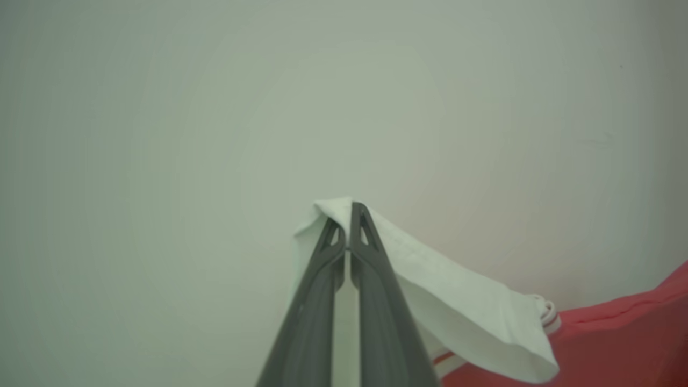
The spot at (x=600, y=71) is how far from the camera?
Approximately 38.2 centimetres.
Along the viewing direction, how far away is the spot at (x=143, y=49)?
Approximately 25.6 centimetres.
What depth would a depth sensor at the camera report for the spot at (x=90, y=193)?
Approximately 20.8 centimetres.
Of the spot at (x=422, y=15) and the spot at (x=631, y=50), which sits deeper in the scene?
The spot at (x=631, y=50).
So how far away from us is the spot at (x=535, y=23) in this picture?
Approximately 35.8 centimetres.
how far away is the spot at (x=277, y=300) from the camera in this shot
Approximately 23.9 centimetres.
